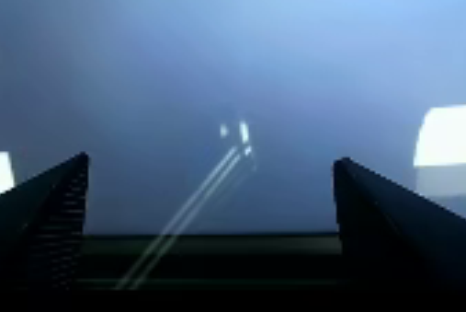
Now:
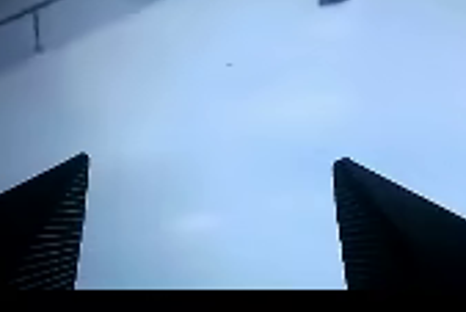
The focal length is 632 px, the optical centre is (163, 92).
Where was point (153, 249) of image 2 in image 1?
[138, 107]
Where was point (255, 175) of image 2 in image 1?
[253, 8]
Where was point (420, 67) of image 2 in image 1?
out of view
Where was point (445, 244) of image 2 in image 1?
on the gripper
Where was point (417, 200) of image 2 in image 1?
on the gripper
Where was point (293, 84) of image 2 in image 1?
out of view
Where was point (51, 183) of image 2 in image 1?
on the gripper
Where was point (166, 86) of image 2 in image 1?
out of view
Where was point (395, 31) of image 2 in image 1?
out of view
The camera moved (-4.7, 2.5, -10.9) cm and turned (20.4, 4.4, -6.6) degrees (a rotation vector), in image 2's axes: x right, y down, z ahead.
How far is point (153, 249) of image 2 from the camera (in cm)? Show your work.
Same point in image 1: (138, 107)
Lens distortion: small
Corrected for the turn = (138, 107) rotated by (-20.4, -4.4, 6.6) degrees = (69, 338)
Parallax in y = 338 - 249 = 89 px
Pixels from centre = 338 - 92 = 246 px
Depth = (focal length · move down - pixels from centre · move ahead) / parallax = (632 · 2.5 - 246 · (-10.9)) / 89 = (1580 - (-2681.4)) / 89 = 4261.4 / 89 = 47.9 cm
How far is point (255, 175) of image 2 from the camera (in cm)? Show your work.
Same point in image 1: (253, 8)
Lens distortion: small
Corrected for the turn = (253, 8) rotated by (-20.4, -4.4, 6.6) degrees = (201, 244)
Parallax in y = 244 - 175 = 69 px
Pixels from centre = 244 - 92 = 152 px
Depth = (focal length · move down - pixels from centre · move ahead) / parallax = (632 · 2.5 - 152 · (-10.9)) / 69 = (1580 - (-1656.8)) / 69 = 3236.8 / 69 = 46.9 cm
